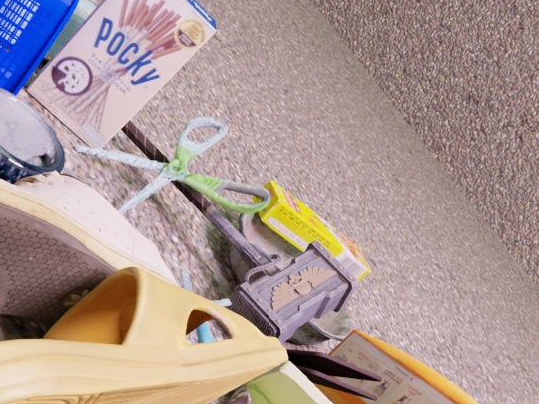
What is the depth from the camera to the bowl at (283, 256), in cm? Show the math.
Opposite edges: (238, 218), (349, 333)
Real span across the line of sight ≈ 15.2 cm
Span in pixels = √((349 - 238)² + (333 - 218)²) = 160 px
Focal length ≈ 920 px
Distance = focal length · real span / span in pixels = 920 · 15.2 / 160 = 87.4 cm
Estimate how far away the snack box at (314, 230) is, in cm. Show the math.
Opposite edges: (264, 187), (370, 271)
Real span across the line of sight ≈ 13.6 cm
Span in pixels = √((370 - 264)² + (271 - 187)²) = 135 px
Distance = focal length · real span / span in pixels = 920 · 13.6 / 135 = 92.7 cm
